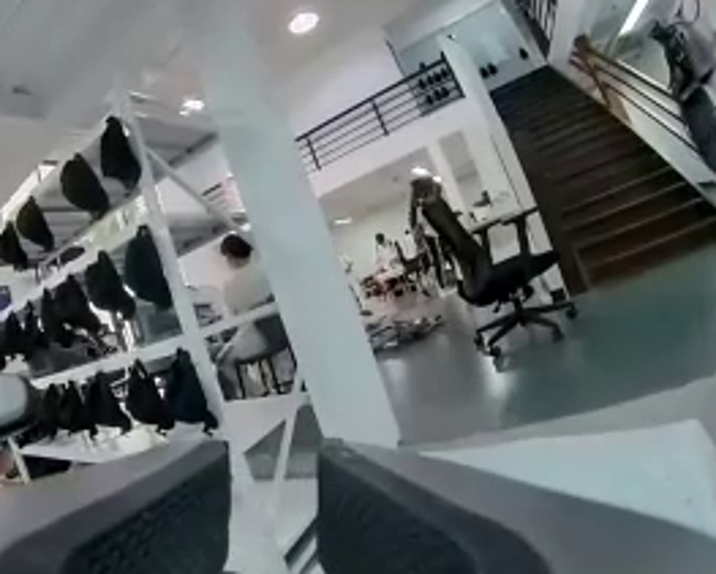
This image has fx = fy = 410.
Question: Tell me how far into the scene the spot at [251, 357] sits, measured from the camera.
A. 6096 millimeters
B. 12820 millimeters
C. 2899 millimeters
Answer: C

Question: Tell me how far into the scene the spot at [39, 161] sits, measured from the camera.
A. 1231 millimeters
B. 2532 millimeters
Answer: B

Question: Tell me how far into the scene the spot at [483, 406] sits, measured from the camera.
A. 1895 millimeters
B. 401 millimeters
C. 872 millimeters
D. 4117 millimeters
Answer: A

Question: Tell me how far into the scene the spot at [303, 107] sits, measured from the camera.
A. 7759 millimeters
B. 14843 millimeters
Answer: A

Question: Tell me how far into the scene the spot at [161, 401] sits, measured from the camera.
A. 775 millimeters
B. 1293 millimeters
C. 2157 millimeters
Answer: B

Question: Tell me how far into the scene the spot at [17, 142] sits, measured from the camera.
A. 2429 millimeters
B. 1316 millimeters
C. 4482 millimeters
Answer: A

